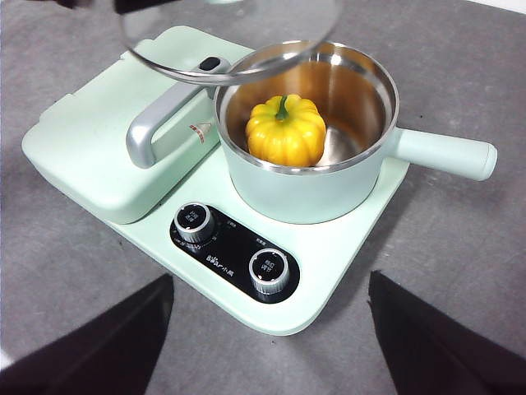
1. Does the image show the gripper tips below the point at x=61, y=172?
Yes.
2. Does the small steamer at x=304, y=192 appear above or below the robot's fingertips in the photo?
In the photo, the small steamer at x=304, y=192 is above the robot's fingertips.
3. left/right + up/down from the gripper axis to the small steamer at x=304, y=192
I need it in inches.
It's 1.1 in right and 1.4 in down.
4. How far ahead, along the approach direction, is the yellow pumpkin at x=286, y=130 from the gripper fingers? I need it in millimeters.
Approximately 241 mm.
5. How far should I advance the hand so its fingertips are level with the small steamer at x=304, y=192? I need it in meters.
Estimated 0.180 m.
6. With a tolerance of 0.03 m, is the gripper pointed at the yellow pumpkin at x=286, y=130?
yes
